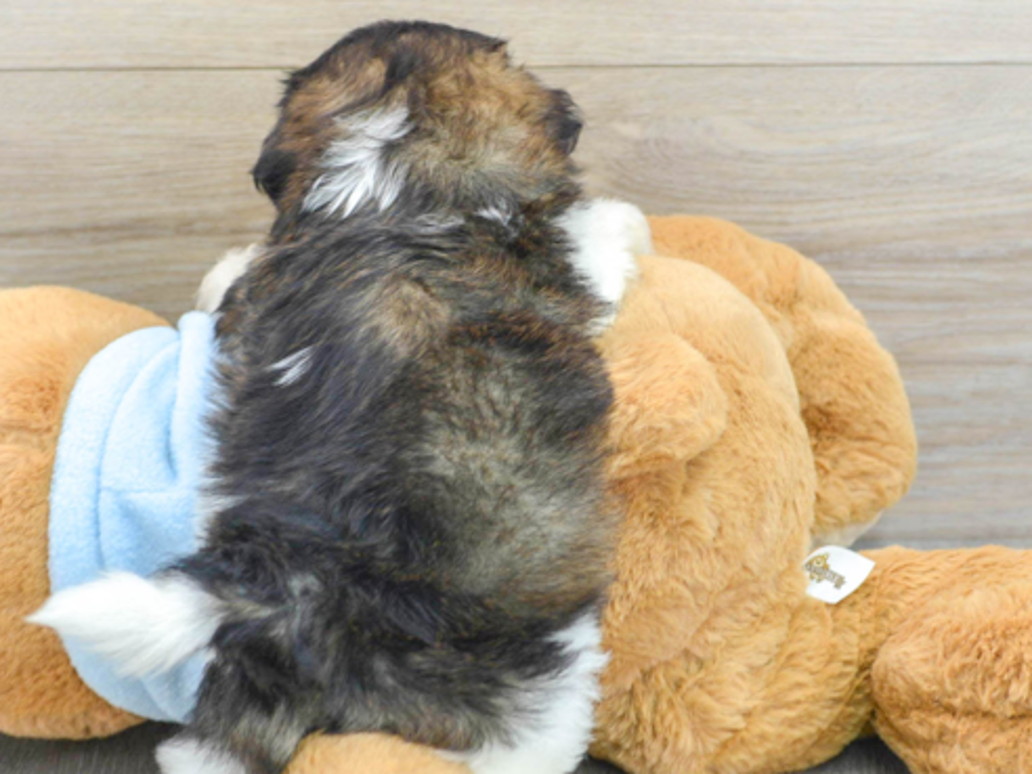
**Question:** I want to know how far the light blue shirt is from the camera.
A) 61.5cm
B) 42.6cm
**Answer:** A

